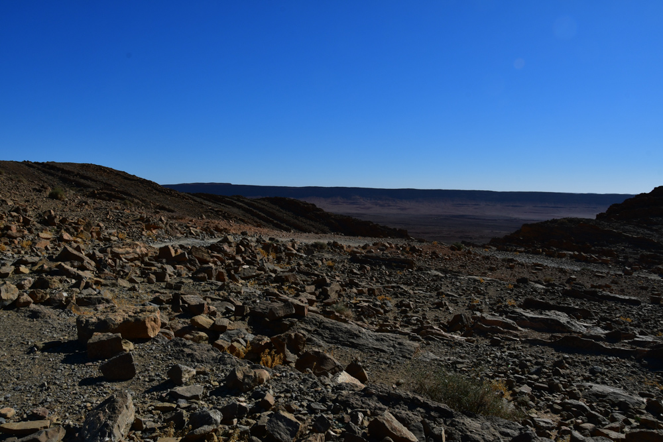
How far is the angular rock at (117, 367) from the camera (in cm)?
459.0
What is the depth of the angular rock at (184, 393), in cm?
433.2
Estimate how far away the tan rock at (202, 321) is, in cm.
692.2
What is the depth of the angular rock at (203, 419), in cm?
380.3
